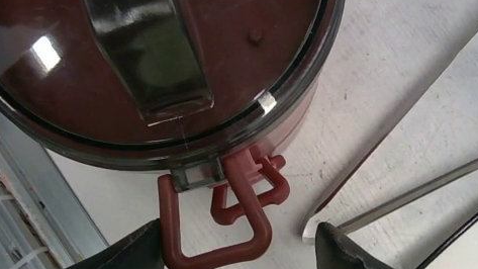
How far is the handle at column 186, row 266 from my fingertips? (in centimeters) Just the number.
2.5
